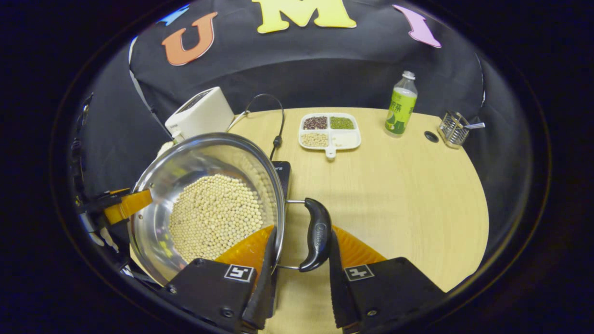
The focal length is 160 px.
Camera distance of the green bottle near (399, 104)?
The green bottle near (399, 104) sits about 28.0 cm away.

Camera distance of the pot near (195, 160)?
The pot near (195, 160) sits about 22.2 cm away.

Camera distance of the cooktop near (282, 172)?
The cooktop near (282, 172) sits about 27.8 cm away.

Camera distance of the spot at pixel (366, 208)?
The spot at pixel (366, 208) sits about 26.2 cm away.

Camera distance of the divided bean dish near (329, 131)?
The divided bean dish near (329, 131) sits about 38.3 cm away.

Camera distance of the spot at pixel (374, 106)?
The spot at pixel (374, 106) sits about 55.3 cm away.

